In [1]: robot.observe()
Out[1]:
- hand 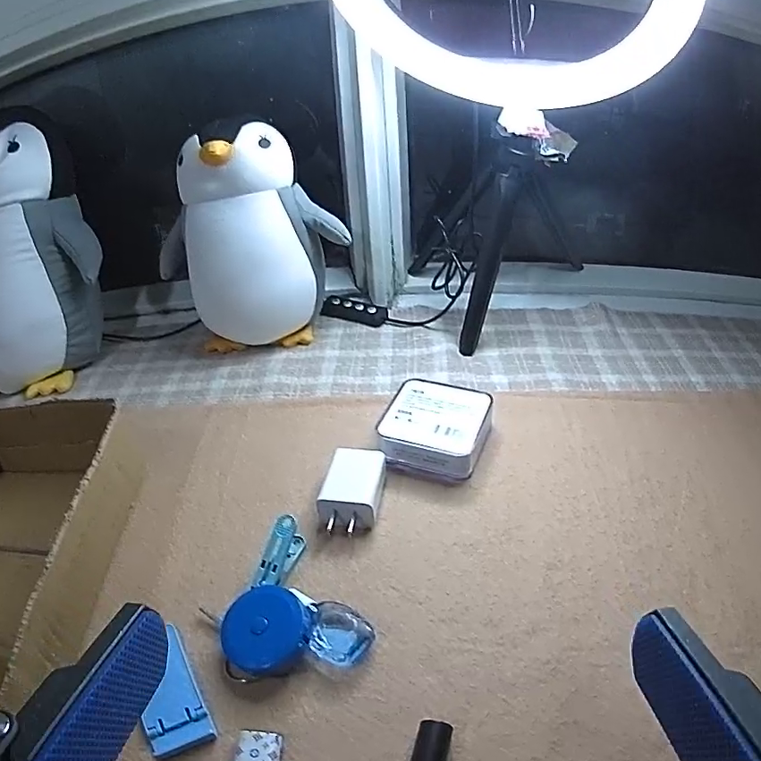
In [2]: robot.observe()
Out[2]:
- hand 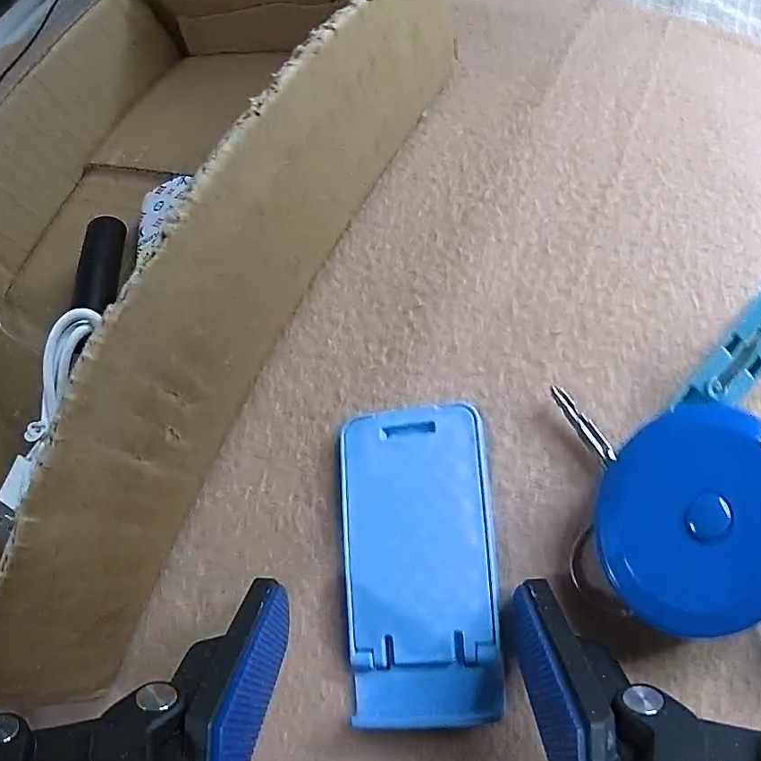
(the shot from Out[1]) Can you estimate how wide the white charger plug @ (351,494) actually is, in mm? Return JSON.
{"result_mm": 38}
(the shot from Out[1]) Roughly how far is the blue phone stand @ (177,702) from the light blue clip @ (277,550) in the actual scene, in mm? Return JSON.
{"result_mm": 103}
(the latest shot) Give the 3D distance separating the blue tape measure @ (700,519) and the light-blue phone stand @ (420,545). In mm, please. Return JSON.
{"result_mm": 64}
